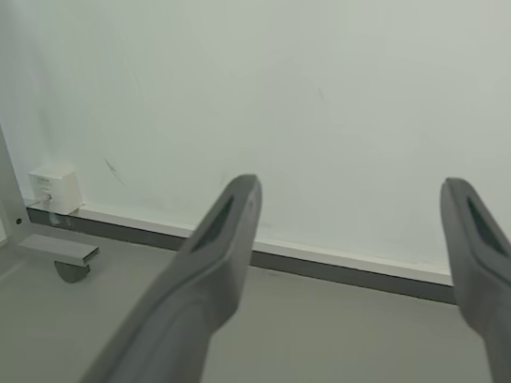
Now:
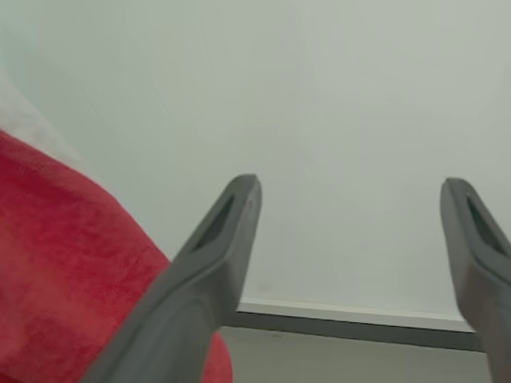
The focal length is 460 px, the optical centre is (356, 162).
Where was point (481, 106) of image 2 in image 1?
[508, 61]
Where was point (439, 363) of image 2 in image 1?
[430, 314]
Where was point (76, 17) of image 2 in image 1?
out of view
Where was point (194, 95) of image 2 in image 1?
[211, 20]
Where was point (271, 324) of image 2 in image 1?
[268, 261]
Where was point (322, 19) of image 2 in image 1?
out of view
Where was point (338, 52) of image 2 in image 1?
out of view
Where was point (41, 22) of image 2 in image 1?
out of view
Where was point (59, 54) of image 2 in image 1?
out of view
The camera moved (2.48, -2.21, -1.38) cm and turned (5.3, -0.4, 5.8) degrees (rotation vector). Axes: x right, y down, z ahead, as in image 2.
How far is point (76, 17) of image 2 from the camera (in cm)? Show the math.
Same point in image 1: out of view, so can't triangulate
Depth by eye ≈ 80.1 cm
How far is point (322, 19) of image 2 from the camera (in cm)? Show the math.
Same point in image 1: out of view, so can't triangulate
Depth by eye ≈ 69.4 cm
